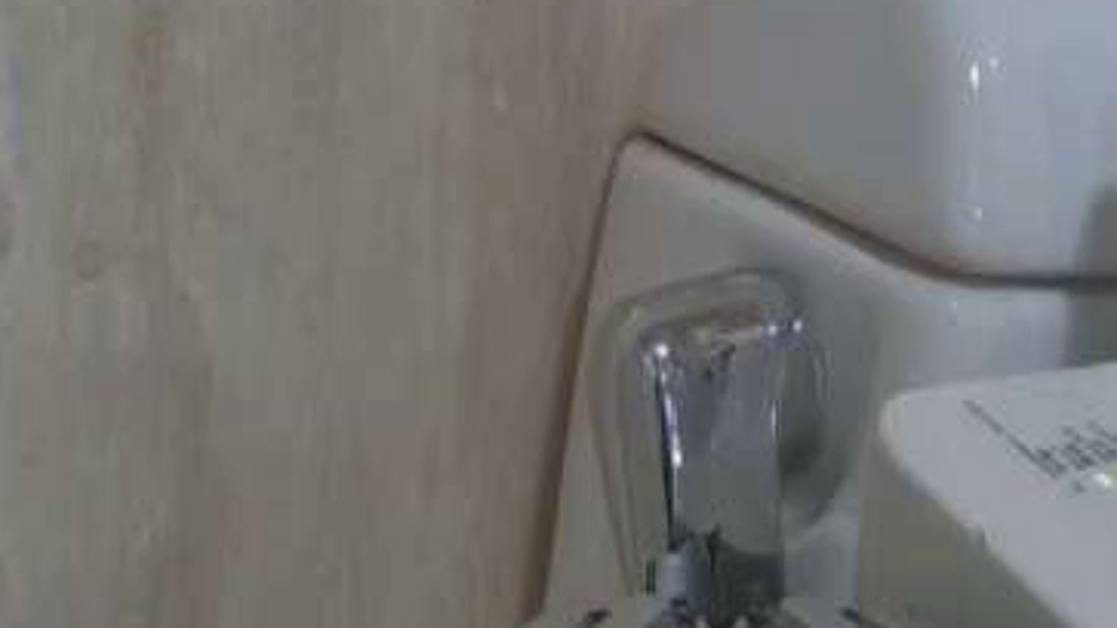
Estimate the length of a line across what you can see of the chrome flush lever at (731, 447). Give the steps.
Real size ≈ 5.2 cm
Edges: (601, 447), (810, 447)
Size in the image = 810 − 601 = 209 px
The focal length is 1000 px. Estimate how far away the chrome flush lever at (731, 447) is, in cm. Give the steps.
Depth = focal length × real size / size in the image = 1000 × 5.2 / 209 = 24.9 cm
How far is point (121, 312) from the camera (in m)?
0.301
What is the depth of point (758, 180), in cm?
29.1
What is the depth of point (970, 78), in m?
0.237
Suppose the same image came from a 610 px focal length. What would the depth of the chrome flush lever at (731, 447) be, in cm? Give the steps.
Depth = focal length × real size / size in the image = 610 × 5.2 / 209 = 15.2 cm
